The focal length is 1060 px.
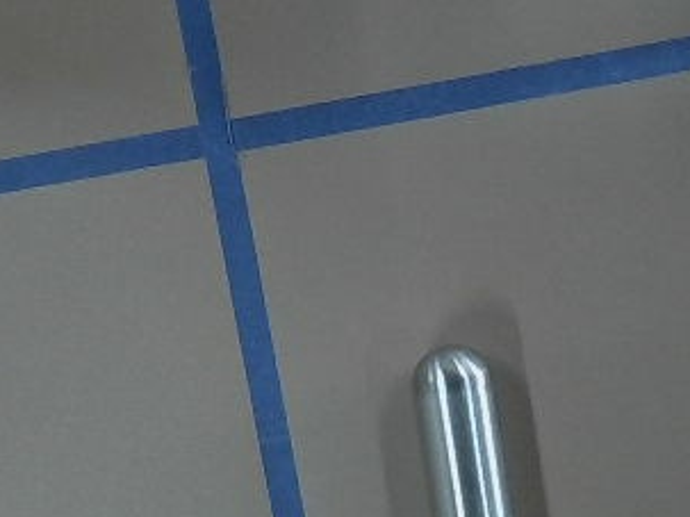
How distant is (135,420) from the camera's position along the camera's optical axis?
32.3 cm

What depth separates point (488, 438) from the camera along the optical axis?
0.998 ft

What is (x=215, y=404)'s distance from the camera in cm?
32.2

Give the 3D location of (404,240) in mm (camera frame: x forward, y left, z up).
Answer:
(319, -18, 5)

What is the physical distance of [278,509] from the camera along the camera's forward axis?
0.32m

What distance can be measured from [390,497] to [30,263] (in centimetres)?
13.0

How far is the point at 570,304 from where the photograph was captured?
0.32 metres

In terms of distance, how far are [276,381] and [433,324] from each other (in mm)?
51

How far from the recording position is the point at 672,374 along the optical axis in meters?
0.32

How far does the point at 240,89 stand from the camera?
1.051 ft

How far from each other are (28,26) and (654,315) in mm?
205

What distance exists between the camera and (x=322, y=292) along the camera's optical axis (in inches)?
12.59

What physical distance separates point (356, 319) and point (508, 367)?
0.05m

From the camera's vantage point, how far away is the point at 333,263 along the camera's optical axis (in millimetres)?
320

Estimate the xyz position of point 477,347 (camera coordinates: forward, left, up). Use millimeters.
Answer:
(318, -40, -27)

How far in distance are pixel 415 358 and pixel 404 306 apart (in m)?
0.02

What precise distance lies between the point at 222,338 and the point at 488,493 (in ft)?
0.30

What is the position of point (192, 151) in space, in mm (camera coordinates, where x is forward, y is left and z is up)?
(321, 45, 32)
